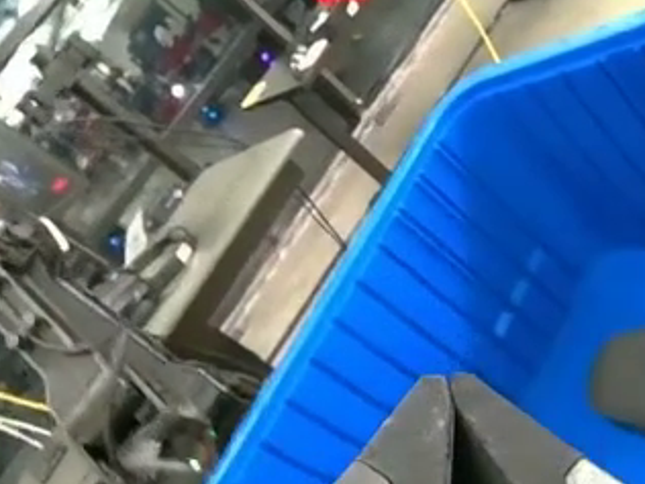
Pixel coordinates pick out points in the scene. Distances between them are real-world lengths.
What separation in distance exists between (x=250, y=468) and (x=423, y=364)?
146 mm

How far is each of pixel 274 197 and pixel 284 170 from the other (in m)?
0.05

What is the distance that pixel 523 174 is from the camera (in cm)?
52.3

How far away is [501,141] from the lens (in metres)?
0.51

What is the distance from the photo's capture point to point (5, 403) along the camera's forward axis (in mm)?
3320

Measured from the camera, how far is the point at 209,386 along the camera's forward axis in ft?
1.92

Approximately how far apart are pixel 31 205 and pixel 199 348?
0.43 metres

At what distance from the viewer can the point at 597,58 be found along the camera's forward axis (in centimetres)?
38.6

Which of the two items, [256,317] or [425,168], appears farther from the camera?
[256,317]

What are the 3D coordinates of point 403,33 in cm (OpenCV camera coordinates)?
(46.0, -115.4, 373.6)

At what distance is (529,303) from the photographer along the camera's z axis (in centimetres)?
52.8

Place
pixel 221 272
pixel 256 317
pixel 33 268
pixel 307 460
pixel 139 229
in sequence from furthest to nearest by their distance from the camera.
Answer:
pixel 256 317
pixel 139 229
pixel 221 272
pixel 33 268
pixel 307 460

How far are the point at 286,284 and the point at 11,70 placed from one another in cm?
163.5

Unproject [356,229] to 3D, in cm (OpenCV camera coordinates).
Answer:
(17.3, -5.6, 323.2)

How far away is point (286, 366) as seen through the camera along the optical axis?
1.453ft

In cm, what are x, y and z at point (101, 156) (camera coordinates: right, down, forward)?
(-107.2, -41.4, 340.1)

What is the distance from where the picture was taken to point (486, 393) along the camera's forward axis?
92 mm

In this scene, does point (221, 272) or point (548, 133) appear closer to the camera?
point (548, 133)

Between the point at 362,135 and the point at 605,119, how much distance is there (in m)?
3.23

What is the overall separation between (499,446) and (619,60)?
36.3cm

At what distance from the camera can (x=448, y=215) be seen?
0.50 metres

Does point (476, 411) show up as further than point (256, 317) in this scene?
No

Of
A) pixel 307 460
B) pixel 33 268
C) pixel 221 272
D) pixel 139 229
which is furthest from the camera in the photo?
pixel 139 229
